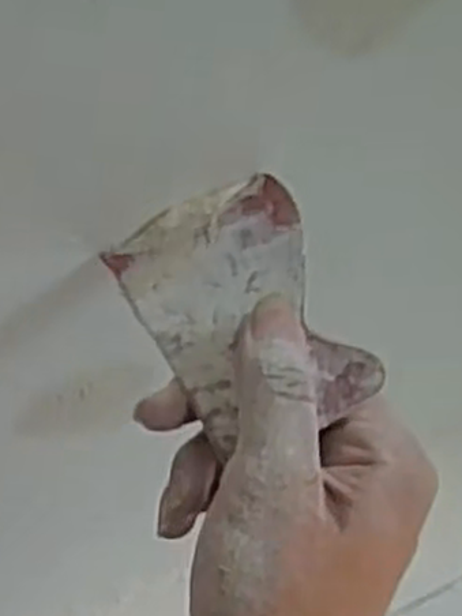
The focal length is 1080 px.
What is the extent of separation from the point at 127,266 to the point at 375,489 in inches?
5.24

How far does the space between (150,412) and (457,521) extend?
1.606ft

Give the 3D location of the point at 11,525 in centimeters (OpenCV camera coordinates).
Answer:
(-13.9, 13.8, 67.1)

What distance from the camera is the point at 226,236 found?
0.39 m

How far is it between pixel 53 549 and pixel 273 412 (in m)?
0.41

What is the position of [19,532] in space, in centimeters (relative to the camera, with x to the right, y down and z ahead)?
(-13.4, 14.2, 67.2)

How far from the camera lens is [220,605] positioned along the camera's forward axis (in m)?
0.29

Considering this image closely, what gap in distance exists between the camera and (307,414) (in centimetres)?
31.0

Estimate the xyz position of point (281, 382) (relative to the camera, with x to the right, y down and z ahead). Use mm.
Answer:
(15, 22, 312)

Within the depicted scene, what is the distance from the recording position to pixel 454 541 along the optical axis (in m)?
0.77

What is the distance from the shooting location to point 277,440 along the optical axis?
0.30 metres

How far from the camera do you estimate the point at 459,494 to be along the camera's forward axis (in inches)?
30.41

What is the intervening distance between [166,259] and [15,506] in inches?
13.44

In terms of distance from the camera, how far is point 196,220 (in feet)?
1.33

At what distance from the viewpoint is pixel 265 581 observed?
285 mm

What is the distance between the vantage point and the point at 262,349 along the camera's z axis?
32.1cm
